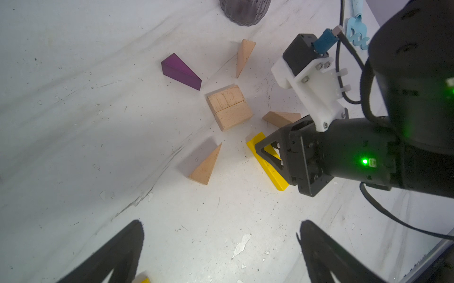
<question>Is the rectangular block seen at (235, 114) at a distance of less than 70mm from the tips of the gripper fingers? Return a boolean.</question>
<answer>False</answer>
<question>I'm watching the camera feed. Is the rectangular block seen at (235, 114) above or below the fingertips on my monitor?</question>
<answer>Above</answer>
